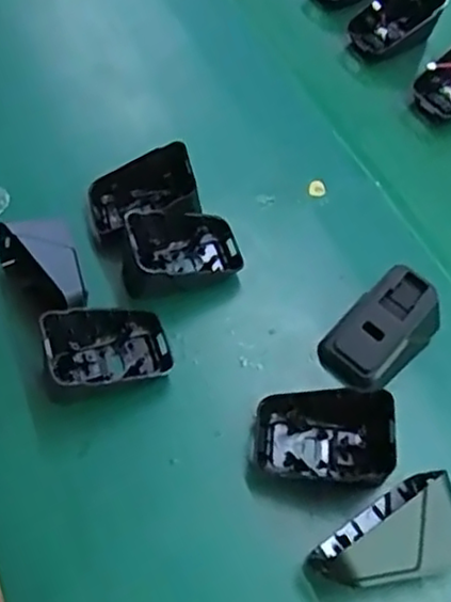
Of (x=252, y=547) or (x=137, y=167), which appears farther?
(x=137, y=167)

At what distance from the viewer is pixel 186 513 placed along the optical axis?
0.36m

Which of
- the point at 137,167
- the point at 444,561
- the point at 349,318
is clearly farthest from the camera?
the point at 137,167

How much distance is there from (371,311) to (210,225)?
0.11 m

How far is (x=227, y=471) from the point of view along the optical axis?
37.0cm

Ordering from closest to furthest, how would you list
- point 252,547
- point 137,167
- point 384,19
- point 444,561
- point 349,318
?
point 444,561 → point 252,547 → point 349,318 → point 137,167 → point 384,19

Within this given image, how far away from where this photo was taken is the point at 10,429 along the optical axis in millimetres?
385

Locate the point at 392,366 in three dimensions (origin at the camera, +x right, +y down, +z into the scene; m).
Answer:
(0.090, 0.035, 0.389)

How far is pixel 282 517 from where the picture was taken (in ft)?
1.19

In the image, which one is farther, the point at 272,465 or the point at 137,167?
the point at 137,167

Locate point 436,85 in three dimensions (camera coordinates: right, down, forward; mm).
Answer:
(153, -157, 508)

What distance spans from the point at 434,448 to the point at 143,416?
0.505ft

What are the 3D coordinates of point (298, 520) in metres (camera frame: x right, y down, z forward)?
(0.036, 0.109, 0.361)

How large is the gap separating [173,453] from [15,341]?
0.12 metres

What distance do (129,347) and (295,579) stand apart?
146 mm

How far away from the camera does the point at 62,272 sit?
1.317 feet

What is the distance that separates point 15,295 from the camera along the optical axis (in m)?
0.41

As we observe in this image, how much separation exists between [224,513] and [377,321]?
0.13 meters

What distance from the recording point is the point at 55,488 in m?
0.37

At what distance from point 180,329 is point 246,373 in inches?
1.83

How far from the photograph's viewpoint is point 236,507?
362mm

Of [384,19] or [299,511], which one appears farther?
[384,19]

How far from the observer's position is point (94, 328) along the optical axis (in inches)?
14.99
